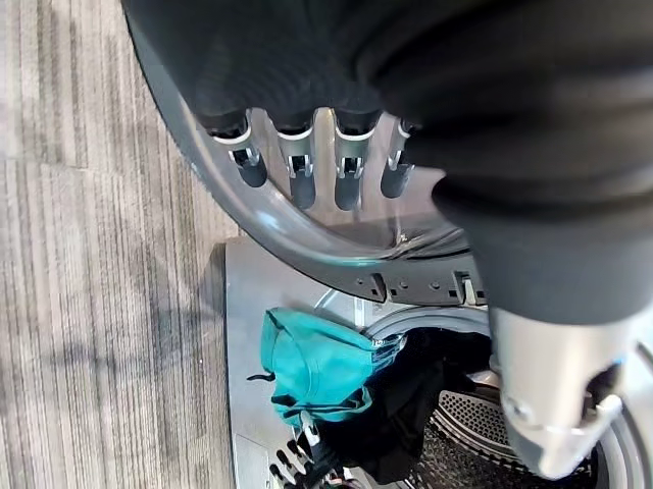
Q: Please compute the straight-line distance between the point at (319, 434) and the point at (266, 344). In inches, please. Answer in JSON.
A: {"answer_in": 5.6}
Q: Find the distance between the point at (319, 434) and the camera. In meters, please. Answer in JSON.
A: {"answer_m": 0.437}
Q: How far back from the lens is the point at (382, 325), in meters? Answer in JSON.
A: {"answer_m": 0.422}
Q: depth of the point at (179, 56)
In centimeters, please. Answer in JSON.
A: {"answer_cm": 7.4}
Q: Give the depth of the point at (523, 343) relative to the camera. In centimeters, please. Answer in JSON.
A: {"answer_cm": 7.7}
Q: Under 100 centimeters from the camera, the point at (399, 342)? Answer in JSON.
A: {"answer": true}
